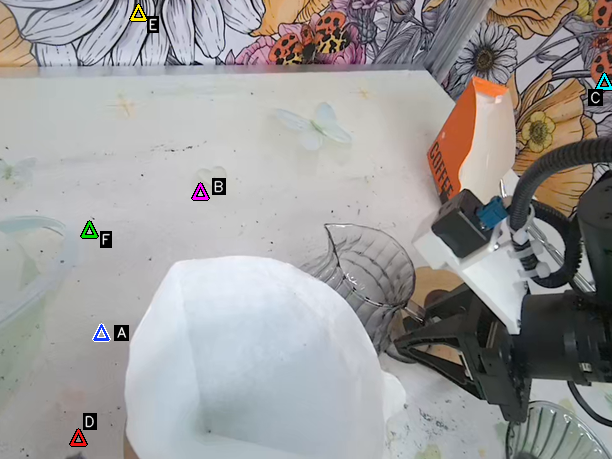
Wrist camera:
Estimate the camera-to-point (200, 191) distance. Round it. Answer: 0.47 m.
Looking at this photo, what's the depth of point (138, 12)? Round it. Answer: 0.53 m.
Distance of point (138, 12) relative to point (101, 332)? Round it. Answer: 0.38 m.
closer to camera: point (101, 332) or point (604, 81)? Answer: Point (101, 332).
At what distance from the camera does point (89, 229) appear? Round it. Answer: 0.40 m.
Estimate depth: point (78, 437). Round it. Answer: 0.30 m.
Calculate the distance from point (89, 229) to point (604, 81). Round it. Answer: 0.75 m.
